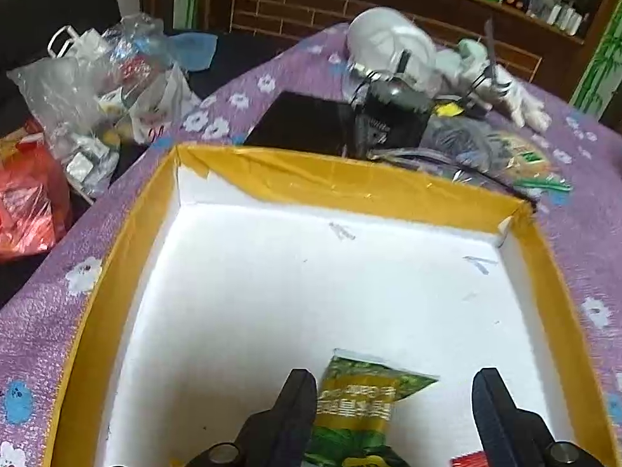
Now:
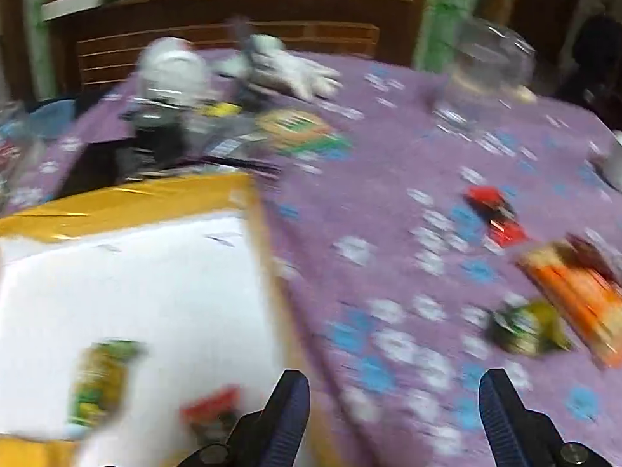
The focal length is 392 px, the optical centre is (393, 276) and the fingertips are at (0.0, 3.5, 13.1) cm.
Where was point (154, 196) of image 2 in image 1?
[421, 192]
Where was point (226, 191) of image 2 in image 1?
[503, 215]
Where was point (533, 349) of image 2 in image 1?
out of view
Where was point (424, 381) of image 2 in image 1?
out of view
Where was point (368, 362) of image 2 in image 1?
out of view
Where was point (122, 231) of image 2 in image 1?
[360, 216]
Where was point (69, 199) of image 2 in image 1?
[297, 155]
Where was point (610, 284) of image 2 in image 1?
out of view
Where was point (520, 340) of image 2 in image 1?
out of view
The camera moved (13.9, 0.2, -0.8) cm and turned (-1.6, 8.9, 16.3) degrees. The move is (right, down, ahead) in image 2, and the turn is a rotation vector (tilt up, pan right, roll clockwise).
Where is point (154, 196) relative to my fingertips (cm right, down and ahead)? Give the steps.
Same point in image 1: (421, 192)
Lens distortion: too large to triangulate
Depth by eye: about 24.4 cm
Right of the camera: about -17.5 cm
Down from the camera: about -5.8 cm
From the fingertips = (right, down, depth) - fingertips = (-17.5, -5.8, 24.4) - (0.0, 3.5, 13.1) = (-17.5, -9.3, 11.3) cm
Between the fingers? no
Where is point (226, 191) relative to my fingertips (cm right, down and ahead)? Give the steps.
Same point in image 1: (503, 215)
Lens distortion: too large to triangulate
Depth by eye: about 26.9 cm
Right of the camera: about -12.4 cm
Down from the camera: about -6.3 cm
From the fingertips = (right, down, depth) - fingertips = (-12.4, -6.3, 26.9) - (0.0, 3.5, 13.1) = (-12.4, -9.8, 13.8) cm
Between the fingers? no
